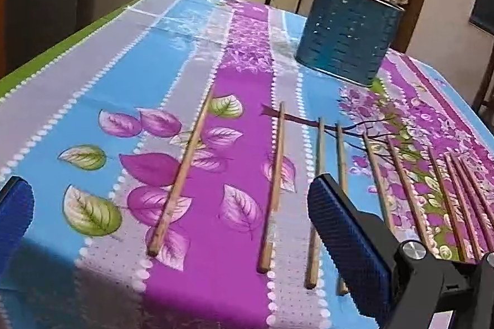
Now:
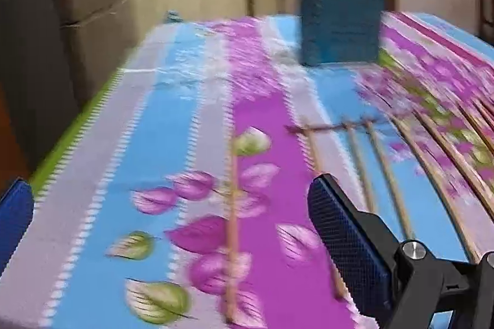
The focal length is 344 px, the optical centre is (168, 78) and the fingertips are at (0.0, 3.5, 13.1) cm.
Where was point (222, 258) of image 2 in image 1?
[165, 195]
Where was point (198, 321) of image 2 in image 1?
[122, 244]
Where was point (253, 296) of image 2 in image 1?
[181, 239]
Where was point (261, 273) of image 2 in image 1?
[196, 221]
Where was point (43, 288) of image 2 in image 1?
out of view
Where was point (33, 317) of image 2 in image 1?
out of view
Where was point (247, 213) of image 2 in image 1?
[201, 164]
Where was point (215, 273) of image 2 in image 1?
[153, 206]
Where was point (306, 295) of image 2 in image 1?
[232, 257]
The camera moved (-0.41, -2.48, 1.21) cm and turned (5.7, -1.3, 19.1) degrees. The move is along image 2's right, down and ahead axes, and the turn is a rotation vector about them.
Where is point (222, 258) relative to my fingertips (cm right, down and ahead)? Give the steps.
Match in image 1: (165, 195)
Lens distortion: too large to triangulate
Depth by eye ≈ 22.1 cm
Right of the camera ≈ 3.8 cm
Down from the camera ≈ 12.9 cm
Offset = (right, down, depth) - fingertips = (3.8, 12.9, 22.1) - (0.0, 3.5, 13.1) = (3.8, 9.4, 9.0) cm
Would the fingertips close on that exact spot? no
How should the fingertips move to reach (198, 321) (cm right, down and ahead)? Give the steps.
Match in image 1: (122, 244)
Lens distortion: too large to triangulate
Depth by eye ≈ 17.4 cm
Right of the camera ≈ 1.8 cm
Down from the camera ≈ 15.1 cm
Offset = (right, down, depth) - fingertips = (1.8, 15.1, 17.4) - (0.0, 3.5, 13.1) = (1.8, 11.6, 4.3) cm
Would the fingertips close on that exact spot? no
